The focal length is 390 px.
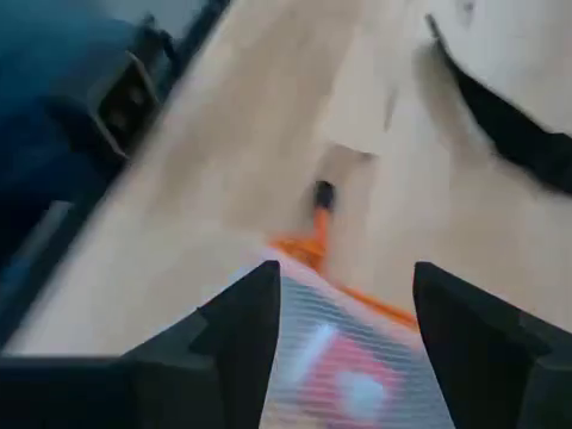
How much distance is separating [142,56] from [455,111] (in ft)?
0.656

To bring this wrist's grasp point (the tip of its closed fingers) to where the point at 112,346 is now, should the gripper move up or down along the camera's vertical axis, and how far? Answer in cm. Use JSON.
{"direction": "down", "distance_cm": 4.1}

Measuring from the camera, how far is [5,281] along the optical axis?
201 millimetres

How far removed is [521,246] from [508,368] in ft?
0.575

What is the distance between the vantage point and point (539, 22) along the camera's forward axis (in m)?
0.299

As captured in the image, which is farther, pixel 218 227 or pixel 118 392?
pixel 218 227

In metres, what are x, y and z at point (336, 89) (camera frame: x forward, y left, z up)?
(0.259, -0.035, 0.085)

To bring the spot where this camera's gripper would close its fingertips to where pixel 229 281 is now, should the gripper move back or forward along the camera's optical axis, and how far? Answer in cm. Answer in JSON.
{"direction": "forward", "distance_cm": 8.9}

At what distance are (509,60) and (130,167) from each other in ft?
0.913

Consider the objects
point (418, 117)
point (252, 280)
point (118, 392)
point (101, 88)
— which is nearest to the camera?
point (118, 392)

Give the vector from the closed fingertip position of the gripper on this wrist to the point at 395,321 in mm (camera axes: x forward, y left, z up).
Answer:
(80, -36, -34)

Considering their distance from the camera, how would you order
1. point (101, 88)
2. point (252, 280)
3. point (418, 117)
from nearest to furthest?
point (252, 280), point (101, 88), point (418, 117)

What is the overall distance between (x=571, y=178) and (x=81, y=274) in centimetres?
28.1

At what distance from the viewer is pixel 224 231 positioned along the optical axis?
0.210 meters

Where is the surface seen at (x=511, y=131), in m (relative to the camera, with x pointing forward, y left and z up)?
(0.232, -0.143, 0.052)

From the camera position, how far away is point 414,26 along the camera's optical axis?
0.292 m

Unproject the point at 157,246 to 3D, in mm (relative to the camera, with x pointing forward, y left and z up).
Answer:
(206, 66, -16)

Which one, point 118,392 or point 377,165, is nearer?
point 118,392

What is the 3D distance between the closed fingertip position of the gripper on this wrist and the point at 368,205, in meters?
0.116

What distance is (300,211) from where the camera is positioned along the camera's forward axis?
0.708 ft

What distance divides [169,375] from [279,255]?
162mm

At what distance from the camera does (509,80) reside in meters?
0.268

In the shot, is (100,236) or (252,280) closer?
(252,280)

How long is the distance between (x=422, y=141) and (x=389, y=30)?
10.6 cm

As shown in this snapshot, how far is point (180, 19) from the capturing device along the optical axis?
291 millimetres

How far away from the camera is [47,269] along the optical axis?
201 mm

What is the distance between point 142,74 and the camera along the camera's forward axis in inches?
8.48
